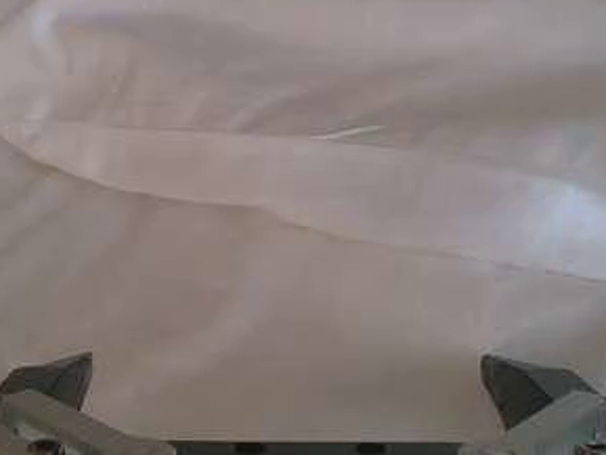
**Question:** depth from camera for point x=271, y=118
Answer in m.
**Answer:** 0.289

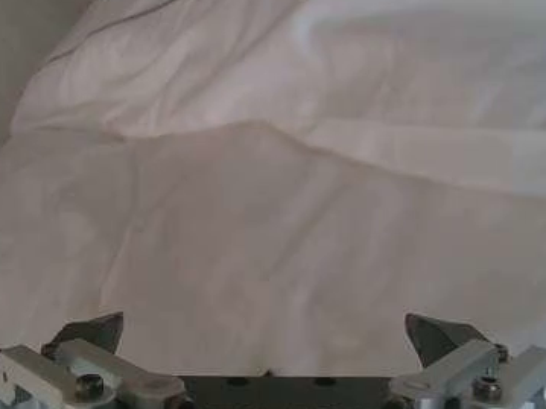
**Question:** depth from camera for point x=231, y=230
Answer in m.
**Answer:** 0.389

